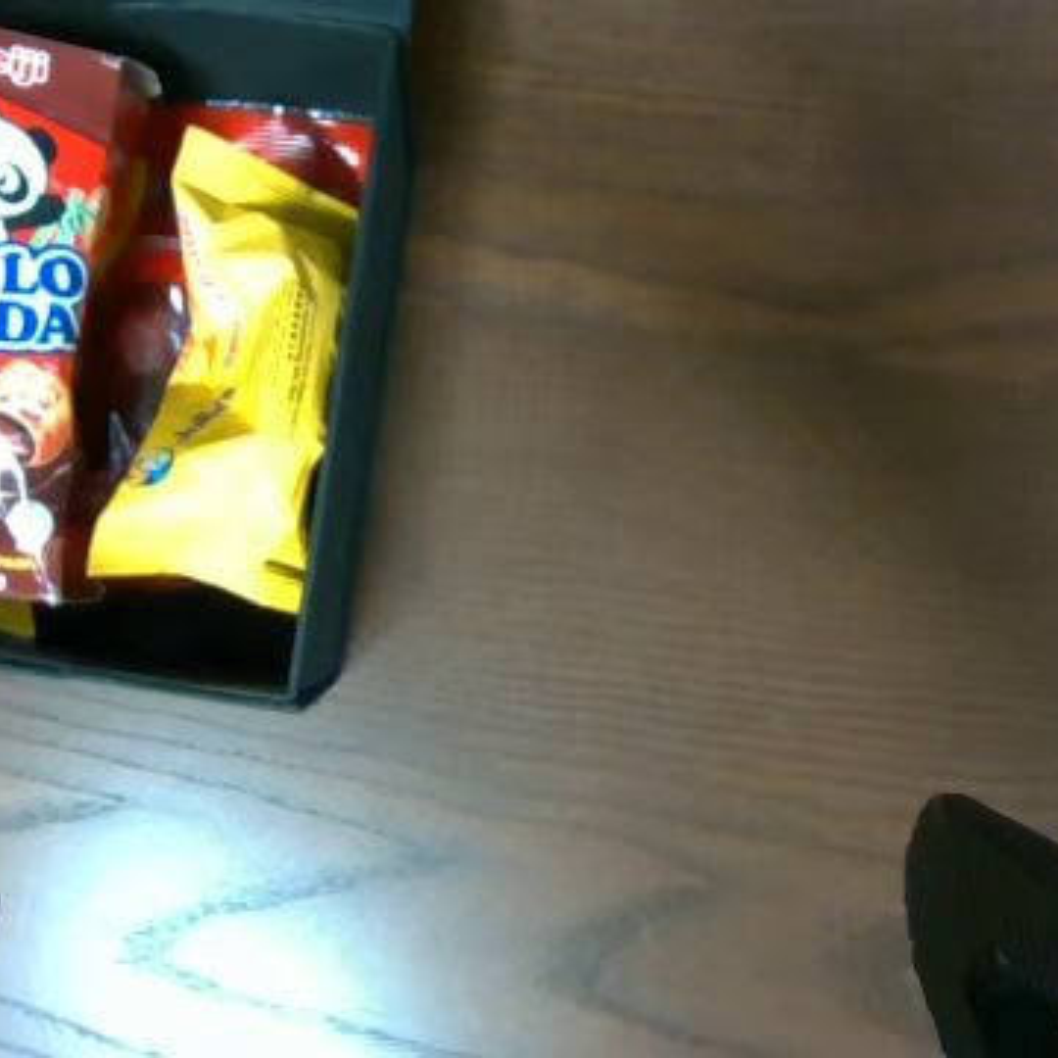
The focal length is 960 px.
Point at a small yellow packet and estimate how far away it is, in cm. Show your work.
Pixel: (204, 518)
Edge pixels: (195, 581), (273, 165)
Size in the image = sqrt((273 - 195)^2 + (581 - 165)^2) = 423 px
Real size: about 11.0 cm
Depth = focal length * real size / size in the image = 960 * 11.0 / 423 = 25.0 cm
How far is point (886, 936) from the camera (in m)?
0.305
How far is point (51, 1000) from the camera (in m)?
0.312
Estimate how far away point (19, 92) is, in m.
0.229
